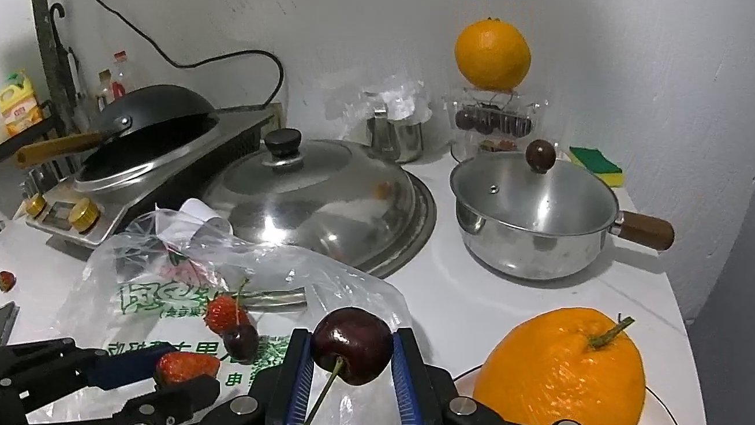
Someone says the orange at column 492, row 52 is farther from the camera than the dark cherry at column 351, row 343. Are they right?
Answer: Yes
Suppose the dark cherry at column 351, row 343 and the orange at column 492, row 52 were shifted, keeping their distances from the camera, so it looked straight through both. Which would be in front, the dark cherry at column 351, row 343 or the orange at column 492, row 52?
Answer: The dark cherry
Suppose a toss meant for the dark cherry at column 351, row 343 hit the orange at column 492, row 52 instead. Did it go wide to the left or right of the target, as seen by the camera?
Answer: Right
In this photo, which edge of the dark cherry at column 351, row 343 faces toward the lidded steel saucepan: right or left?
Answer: Right
